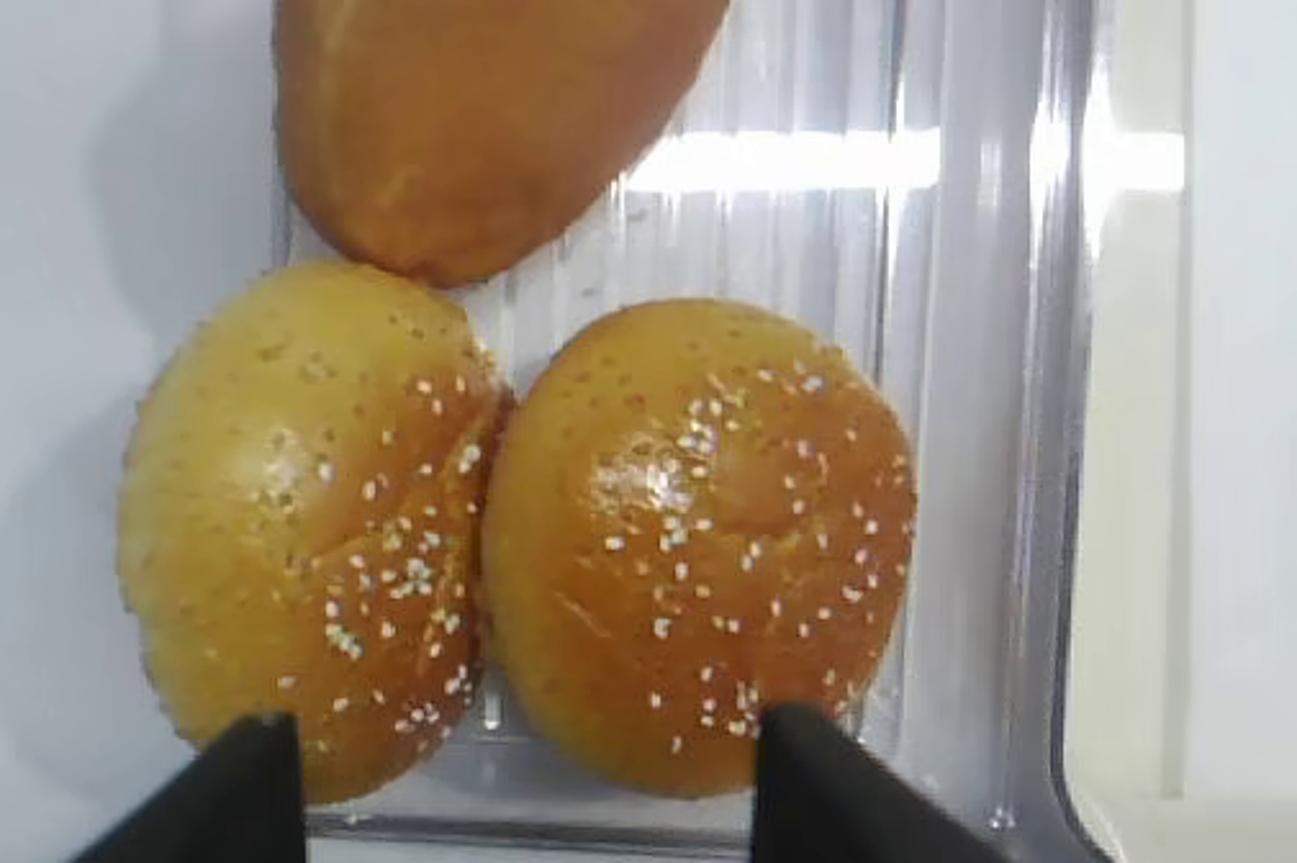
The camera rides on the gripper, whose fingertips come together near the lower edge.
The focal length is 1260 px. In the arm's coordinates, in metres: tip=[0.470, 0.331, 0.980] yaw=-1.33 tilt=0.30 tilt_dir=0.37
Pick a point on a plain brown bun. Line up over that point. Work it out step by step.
Plain brown bun: at (461, 116)
Spot straight below the gripper: (534, 681)
Offset right in the picture ≈ -0.012 m
Offset up in the picture ≈ 0.093 m
Picture right, in the arm's axes = (cos(yaw), sin(yaw)) = (cos(-1.33), sin(-1.33)) = (0.238, -0.971)
Picture up, in the arm's axes = (-sin(yaw), cos(yaw)) = (0.971, 0.238)
Move = offset right × picture right + offset up × picture up = -0.012 × (0.238, -0.971) + 0.093 × (0.971, 0.238) = (0.087, 0.034) m
Goal = tip + move = (0.470, 0.331) + (0.087, 0.034) = (0.557, 0.365) m
Length of the move = √(0.087² + 0.034²) = 0.093 m
Lined up before moving (within 0.02 m)? 0.093 ≥ 0.02, so no
